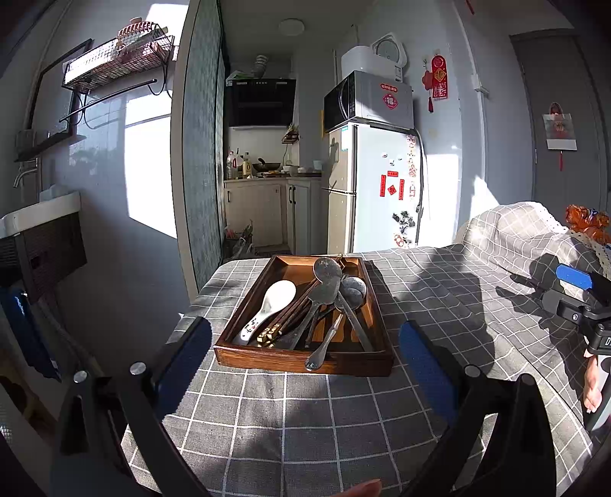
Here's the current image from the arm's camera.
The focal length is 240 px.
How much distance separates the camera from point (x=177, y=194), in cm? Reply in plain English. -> Looks like 64.7 centimeters.
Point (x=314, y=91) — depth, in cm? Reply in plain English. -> 197.2 centimeters from the camera.
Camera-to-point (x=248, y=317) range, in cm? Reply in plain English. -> I'd estimate 28.2 centimeters.
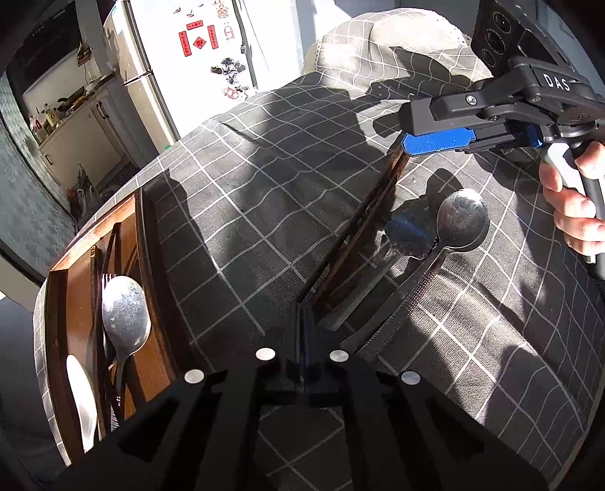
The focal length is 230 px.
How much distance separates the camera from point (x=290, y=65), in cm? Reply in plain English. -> Looks like 63.3 centimeters.
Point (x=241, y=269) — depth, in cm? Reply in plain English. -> 15.7 centimeters from the camera.
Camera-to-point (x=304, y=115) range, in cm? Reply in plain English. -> I'd estimate 26.7 centimeters.
